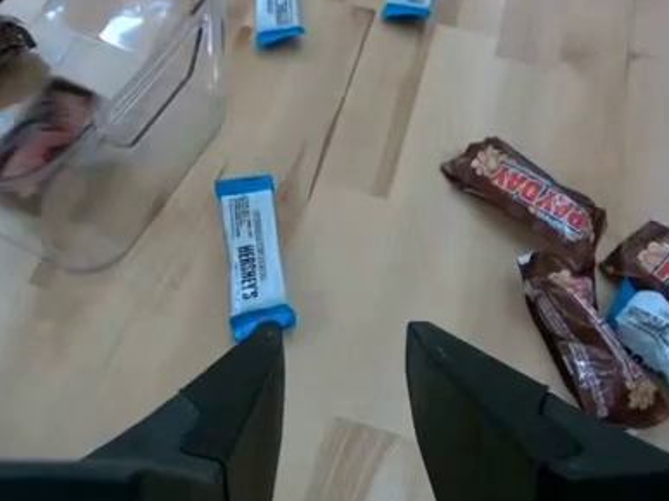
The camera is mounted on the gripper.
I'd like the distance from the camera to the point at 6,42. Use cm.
34.6
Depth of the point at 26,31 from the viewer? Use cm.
35.6
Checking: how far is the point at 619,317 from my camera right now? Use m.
0.290
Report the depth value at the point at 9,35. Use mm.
346
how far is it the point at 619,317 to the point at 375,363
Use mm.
124
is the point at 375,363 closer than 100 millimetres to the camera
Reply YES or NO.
NO
